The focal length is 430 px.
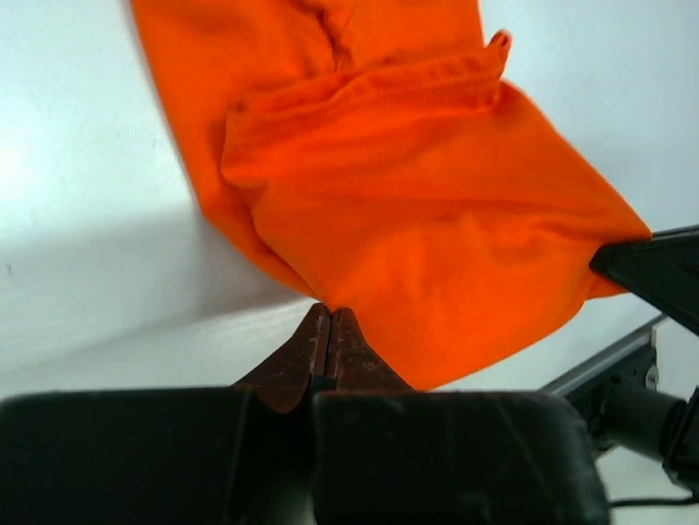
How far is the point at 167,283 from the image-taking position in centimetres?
19.7

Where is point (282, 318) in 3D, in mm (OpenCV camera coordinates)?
(-38, 27, 230)

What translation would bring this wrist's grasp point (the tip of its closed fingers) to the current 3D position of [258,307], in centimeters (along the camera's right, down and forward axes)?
(-4.3, 0.4, 7.2)

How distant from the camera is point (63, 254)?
0.174 m

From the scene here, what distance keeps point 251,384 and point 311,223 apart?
11.8 centimetres

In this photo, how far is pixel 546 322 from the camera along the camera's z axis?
0.623 ft

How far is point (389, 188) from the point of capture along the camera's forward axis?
8.30 inches

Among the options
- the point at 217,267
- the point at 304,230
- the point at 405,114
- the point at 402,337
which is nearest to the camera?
the point at 402,337

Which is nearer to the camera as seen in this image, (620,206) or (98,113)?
(98,113)

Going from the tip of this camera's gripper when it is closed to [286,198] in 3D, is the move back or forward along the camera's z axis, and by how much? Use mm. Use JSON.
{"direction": "forward", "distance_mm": 52}

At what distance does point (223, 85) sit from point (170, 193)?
5.6 centimetres

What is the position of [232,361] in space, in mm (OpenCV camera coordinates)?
(-61, 47, 217)

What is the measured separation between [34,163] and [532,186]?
219mm

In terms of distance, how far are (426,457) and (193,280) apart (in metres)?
0.190

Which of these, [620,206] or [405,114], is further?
[405,114]

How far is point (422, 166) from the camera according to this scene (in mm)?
216

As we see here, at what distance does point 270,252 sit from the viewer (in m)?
0.204

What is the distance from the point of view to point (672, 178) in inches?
18.13

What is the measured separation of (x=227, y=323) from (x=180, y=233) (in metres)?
0.050

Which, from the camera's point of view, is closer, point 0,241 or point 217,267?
point 0,241

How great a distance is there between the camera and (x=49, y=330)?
0.174m

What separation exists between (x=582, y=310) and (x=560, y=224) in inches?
8.96

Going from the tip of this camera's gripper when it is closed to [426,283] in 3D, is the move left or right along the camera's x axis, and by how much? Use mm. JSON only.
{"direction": "right", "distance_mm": 35}

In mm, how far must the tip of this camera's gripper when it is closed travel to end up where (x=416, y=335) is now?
33

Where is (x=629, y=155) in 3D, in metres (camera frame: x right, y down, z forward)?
(0.267, -0.109, 0.407)

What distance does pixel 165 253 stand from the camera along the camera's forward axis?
195 mm

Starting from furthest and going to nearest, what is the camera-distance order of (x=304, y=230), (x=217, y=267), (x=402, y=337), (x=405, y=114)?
(x=405, y=114) > (x=217, y=267) > (x=304, y=230) > (x=402, y=337)
